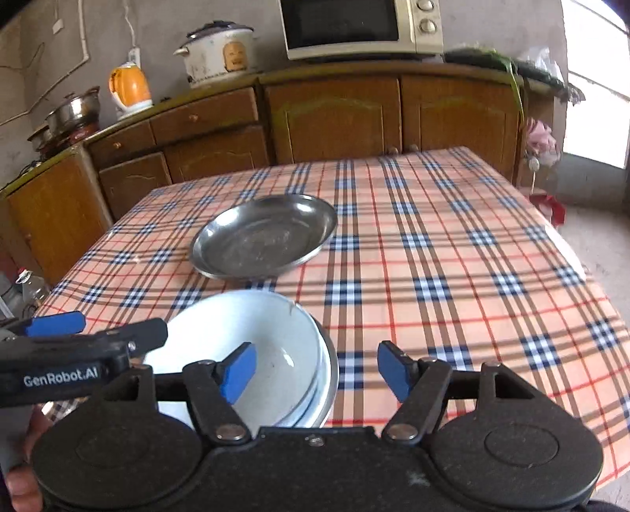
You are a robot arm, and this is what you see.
Could you tell me how far apart pixel (266, 49) and pixel (92, 297) really are, in metres? A rough figure will do. 1.17
nearer the camera? pixel (266, 49) or pixel (490, 315) pixel (490, 315)
Is pixel (292, 331) more remote from the camera than pixel (430, 93)? No
What's the camera depth reading for pixel (190, 355), in metres? A rough figure will do. 0.22
Who is nearer to the camera, pixel (453, 201) or pixel (92, 297)? pixel (92, 297)
